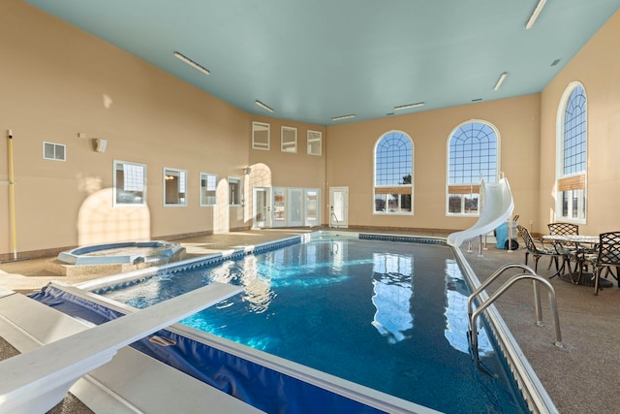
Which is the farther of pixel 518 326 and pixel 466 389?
pixel 518 326

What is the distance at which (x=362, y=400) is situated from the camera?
1531 millimetres

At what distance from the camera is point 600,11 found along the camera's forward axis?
5.02 metres

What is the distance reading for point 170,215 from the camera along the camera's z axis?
25.3 ft

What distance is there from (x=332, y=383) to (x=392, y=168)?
1043 cm

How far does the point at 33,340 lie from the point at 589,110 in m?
9.61

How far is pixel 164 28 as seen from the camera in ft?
17.9

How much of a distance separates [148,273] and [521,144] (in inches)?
436

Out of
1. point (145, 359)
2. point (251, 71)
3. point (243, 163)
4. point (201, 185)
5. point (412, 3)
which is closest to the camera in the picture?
point (145, 359)

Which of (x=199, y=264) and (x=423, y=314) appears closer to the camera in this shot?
(x=423, y=314)

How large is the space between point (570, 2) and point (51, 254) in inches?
411

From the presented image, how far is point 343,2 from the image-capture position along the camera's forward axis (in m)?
4.72

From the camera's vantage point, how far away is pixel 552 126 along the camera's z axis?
792cm

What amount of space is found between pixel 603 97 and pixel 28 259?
37.6 ft

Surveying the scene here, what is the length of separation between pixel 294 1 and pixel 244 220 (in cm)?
752

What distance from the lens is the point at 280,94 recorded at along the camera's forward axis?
8.78m

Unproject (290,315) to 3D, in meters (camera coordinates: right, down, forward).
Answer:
(-0.23, 1.27, 3.24)

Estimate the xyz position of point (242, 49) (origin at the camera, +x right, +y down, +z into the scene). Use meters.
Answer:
(-1.51, -3.51, 6.18)

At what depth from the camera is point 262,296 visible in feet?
12.6

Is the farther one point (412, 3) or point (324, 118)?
point (324, 118)

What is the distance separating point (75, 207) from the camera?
569cm

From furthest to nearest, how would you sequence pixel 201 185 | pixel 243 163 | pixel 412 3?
pixel 243 163
pixel 201 185
pixel 412 3

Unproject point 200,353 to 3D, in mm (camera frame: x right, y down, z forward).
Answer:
(-826, 1099, 2074)
